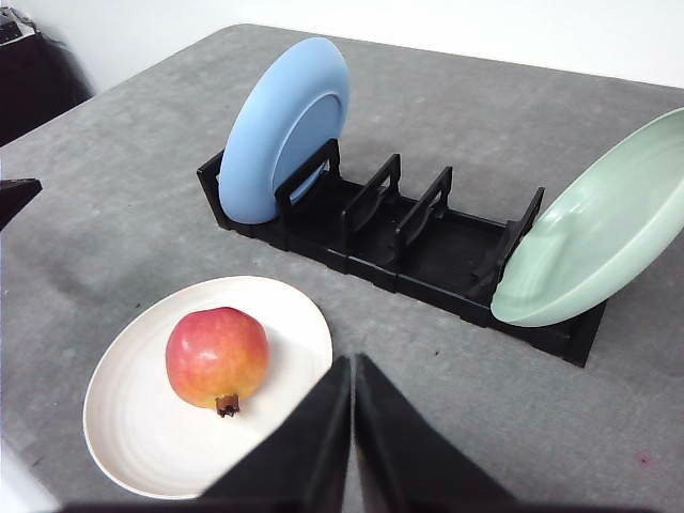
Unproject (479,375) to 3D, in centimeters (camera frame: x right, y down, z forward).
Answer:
(10.2, 9.7, 38.8)

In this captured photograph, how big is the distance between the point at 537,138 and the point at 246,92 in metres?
0.460

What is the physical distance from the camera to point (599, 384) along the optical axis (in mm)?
370

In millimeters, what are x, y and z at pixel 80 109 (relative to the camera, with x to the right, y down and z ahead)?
(-458, -247, 823)

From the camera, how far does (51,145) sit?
29.28 inches

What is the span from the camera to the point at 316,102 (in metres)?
0.444

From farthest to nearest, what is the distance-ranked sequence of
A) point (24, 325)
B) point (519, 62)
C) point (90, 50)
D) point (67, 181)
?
point (90, 50)
point (519, 62)
point (67, 181)
point (24, 325)

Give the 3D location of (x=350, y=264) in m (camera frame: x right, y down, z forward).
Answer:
(-0.001, 0.009, 0.476)

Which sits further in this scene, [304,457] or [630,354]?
[630,354]

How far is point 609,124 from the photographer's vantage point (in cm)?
60.5

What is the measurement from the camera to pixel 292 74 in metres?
0.408

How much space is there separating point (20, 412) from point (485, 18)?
76.2cm

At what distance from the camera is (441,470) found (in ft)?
0.239

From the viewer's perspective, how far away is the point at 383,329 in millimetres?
432

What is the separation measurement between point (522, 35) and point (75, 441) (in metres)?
0.749

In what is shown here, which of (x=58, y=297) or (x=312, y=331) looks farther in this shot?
(x=58, y=297)

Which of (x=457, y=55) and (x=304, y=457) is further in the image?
(x=457, y=55)

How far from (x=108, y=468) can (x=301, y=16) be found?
84.2 cm

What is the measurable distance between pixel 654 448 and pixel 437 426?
0.482 feet

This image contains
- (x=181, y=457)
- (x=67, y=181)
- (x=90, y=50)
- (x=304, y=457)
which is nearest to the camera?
(x=304, y=457)

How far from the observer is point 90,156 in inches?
27.78

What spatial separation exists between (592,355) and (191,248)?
1.343ft

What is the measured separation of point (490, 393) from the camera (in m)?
0.376
